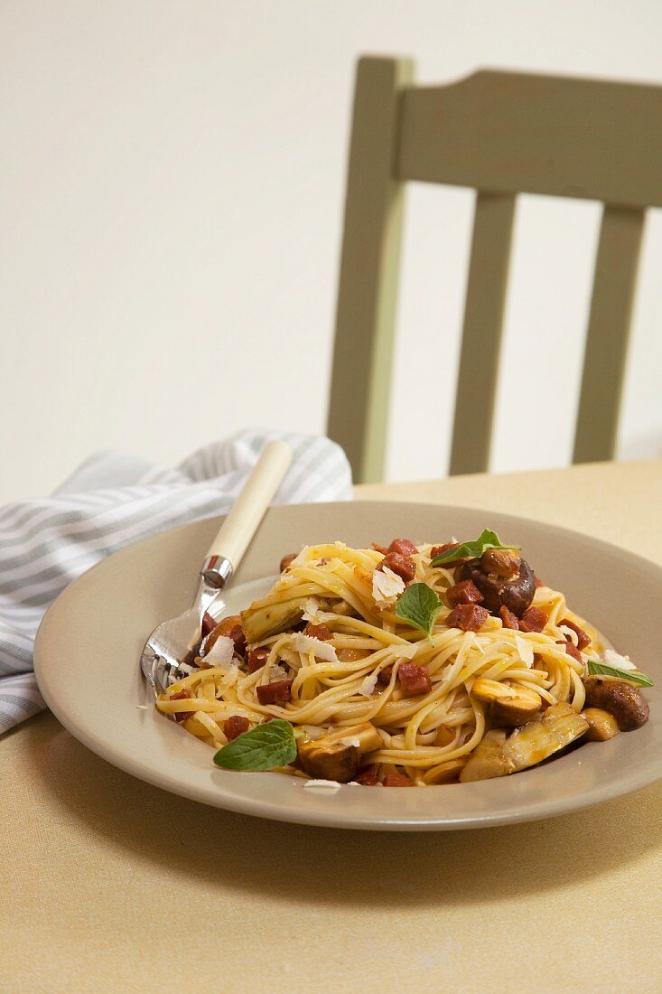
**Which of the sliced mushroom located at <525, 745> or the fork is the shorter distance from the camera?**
The sliced mushroom

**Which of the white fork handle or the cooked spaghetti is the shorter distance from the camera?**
The cooked spaghetti

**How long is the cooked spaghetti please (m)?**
0.166 m

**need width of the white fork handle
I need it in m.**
0.013 m

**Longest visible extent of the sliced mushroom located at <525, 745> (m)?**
0.044 m

